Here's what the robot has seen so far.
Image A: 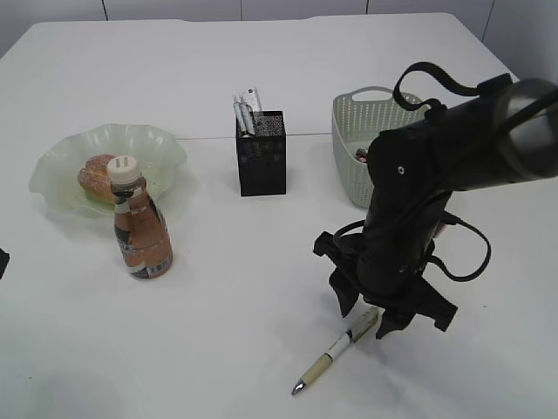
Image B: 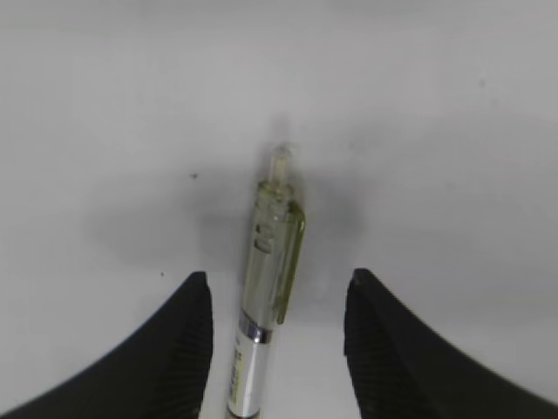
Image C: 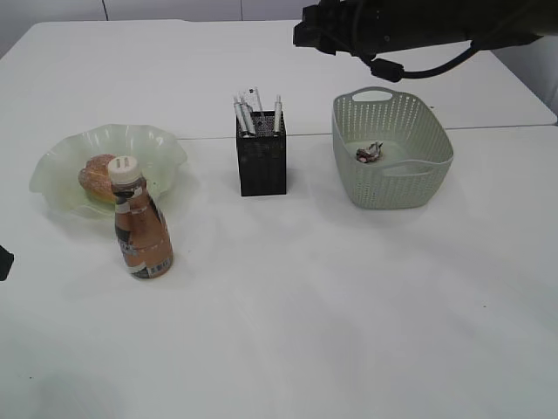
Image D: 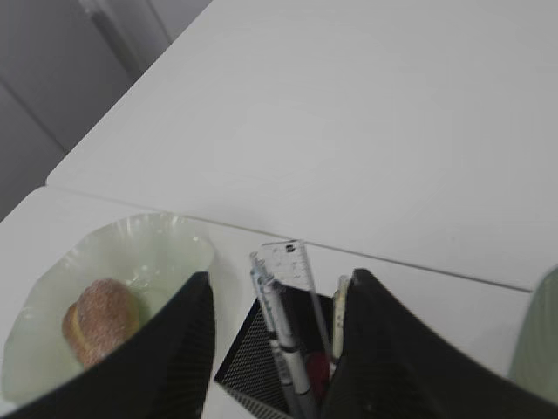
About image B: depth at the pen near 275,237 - 126 mm
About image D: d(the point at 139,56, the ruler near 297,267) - 1369 mm
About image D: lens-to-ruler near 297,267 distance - 275 mm
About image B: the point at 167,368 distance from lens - 75 mm
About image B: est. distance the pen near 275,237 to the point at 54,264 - 78 mm
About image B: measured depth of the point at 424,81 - 117 mm
